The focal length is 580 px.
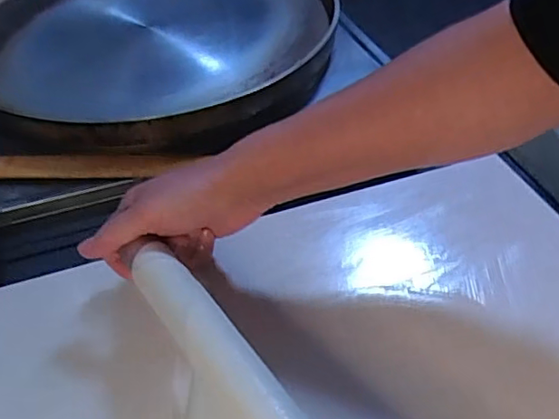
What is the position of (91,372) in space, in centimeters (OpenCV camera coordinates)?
(-13.0, 11.3, 39.4)

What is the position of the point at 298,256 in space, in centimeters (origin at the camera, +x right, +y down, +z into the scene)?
(1.6, 3.9, 48.1)

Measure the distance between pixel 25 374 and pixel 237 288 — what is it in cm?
16.1

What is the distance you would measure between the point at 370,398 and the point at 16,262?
510 millimetres

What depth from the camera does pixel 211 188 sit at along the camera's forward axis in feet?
1.256

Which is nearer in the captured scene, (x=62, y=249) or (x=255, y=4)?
(x=62, y=249)

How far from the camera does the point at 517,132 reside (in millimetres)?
370

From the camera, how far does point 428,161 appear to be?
0.397m

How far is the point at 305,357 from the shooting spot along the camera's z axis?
39.9 cm

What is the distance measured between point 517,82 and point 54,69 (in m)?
0.610

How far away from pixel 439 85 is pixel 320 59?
1.368 feet

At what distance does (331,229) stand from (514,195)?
0.164 m

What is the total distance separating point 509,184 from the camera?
52.1 centimetres

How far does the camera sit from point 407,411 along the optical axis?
1.251 feet

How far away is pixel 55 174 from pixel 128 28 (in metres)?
0.306

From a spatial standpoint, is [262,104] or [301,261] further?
[262,104]

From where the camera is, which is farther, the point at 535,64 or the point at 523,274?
the point at 523,274

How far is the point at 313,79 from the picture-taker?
766mm

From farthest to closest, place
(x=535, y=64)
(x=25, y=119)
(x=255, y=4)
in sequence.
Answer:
1. (x=255, y=4)
2. (x=25, y=119)
3. (x=535, y=64)

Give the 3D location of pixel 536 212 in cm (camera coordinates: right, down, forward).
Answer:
(22.0, 0.2, 50.6)

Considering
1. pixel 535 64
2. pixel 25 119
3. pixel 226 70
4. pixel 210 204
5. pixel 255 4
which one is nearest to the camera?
pixel 535 64

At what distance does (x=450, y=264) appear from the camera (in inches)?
18.94

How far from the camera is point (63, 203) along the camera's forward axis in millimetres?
652
